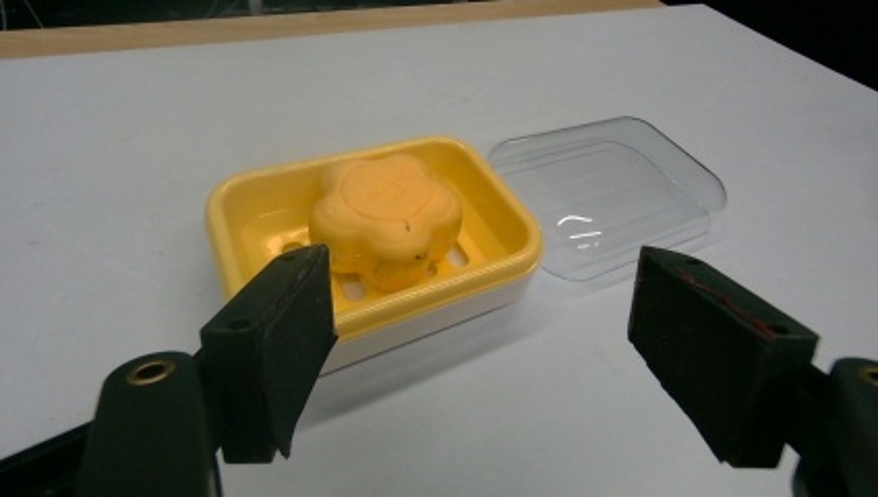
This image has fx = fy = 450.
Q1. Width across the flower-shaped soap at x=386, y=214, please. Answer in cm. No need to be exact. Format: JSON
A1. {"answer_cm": 6}

